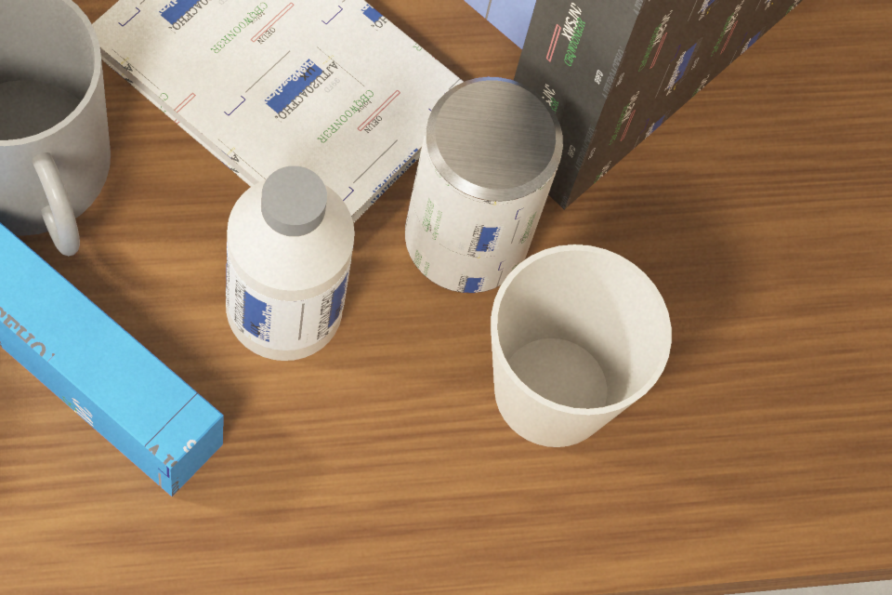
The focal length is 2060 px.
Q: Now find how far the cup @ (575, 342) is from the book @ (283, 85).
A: About 208 millimeters, straight-line.
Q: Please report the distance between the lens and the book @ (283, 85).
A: The camera is 1097 millimeters from the book @ (283, 85).
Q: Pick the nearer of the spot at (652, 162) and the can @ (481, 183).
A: Going with the can @ (481, 183).
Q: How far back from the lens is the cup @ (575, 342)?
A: The camera is 1067 millimeters from the cup @ (575, 342).
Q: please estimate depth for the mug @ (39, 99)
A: 1089 millimeters or so.
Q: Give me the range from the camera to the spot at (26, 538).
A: Roughly 1003 millimeters from the viewpoint.
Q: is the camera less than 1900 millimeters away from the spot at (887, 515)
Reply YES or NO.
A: YES
